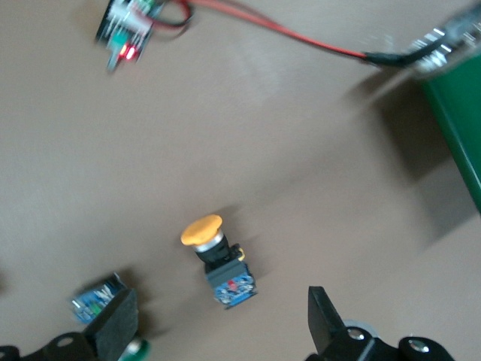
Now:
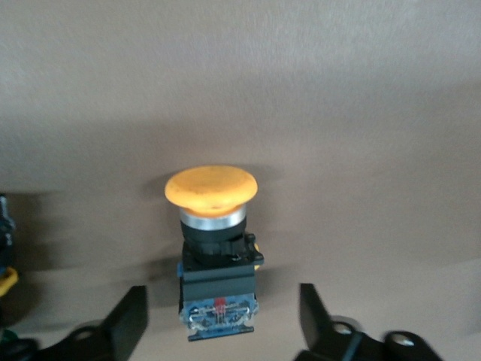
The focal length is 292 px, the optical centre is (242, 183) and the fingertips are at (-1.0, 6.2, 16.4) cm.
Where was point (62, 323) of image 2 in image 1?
[166, 328]
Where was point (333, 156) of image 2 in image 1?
[262, 185]
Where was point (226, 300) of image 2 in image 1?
[233, 281]
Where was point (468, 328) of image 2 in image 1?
[423, 243]
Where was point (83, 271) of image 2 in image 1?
[165, 296]
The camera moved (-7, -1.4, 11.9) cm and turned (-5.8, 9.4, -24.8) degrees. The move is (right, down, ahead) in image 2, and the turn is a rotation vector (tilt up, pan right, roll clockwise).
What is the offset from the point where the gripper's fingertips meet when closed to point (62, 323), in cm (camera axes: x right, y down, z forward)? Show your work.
In image 1: (166, 328)
Lens distortion: small
Corrected for the turn = (166, 328) rotated by (5.8, -9.4, 24.8) degrees = (67, 246)
Parallax in y = 246 - 323 = -77 px
Pixels from centre = 246 - 183 = 63 px
Depth = (focal length * move down - pixels from centre * move ahead) / parallax = (292 * (-1.4) - 63 * 11.9) / (-77) = (-408.8 - 749.7) / (-77) = -1158.5 / (-77) = 15.0 cm
Right of the camera = (x - centre x) * depth / focal length = (62 - 242) * 15.0 / 292 = -9.2 cm
Down from the camera = (y - centre y) * depth / focal length = (323 - 183) * 15.0 / 292 = 7.2 cm
Offset = (right, down, depth) - fingertips = (-9.2, 7.2, 15.0) - (-1.0, 6.2, 16.4) = (-8.2, 1.0, -1.4) cm
Between the fingers? no
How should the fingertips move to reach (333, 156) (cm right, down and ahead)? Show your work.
In image 1: (262, 185)
Lens distortion: small
Corrected for the turn = (262, 185) rotated by (5.8, -9.4, 24.8) degrees = (219, 154)
Parallax in x = 219 - 333 = -114 px
Pixels from centre = 219 - 242 = -23 px
Depth = (focal length * move right - pixels from centre * move ahead) / parallax = (292 * (-7) - (-23) * 11.9) / (-114) = (-2044 - (-273.7)) / (-114) = -1770.3 / (-114) = 15.5 cm
Right of the camera = (x - centre x) * depth / focal length = (333 - 242) * 15.5 / 292 = 4.8 cm
Down from the camera = (y - centre y) * depth / focal length = (156 - 183) * 15.5 / 292 = -1.4 cm
Offset = (right, down, depth) - fingertips = (4.8, -1.4, 15.5) - (-1.0, 6.2, 16.4) = (5.8, -7.6, -0.9) cm
Between the fingers? no
